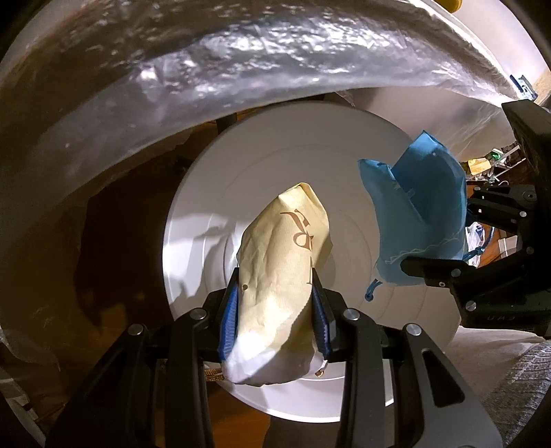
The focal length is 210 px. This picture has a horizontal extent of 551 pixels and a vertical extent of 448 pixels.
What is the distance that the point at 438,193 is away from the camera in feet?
0.353

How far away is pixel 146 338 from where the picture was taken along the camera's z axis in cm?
6.1

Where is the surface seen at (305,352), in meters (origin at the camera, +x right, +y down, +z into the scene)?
(0.013, 0.055, 0.079)

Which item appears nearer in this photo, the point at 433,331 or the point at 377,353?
the point at 377,353

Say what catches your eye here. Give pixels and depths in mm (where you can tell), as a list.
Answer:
- clear plastic liner [214,69]
- round white disc [344,165]
- blue bag [417,210]: 121 mm

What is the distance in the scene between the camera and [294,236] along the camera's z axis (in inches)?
3.88

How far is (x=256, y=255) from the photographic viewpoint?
0.320 feet

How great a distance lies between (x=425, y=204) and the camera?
4.57 inches

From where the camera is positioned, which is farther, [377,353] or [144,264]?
[144,264]

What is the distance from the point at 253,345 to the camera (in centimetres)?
7.6

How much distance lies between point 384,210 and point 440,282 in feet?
0.216

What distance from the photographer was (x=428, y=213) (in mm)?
115

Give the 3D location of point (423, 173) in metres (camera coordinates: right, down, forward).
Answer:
(0.100, -0.035, 0.114)

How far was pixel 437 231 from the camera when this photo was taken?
0.364 feet

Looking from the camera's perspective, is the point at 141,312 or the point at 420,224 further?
the point at 141,312

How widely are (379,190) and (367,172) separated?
16mm

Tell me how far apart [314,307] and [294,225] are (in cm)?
3.9
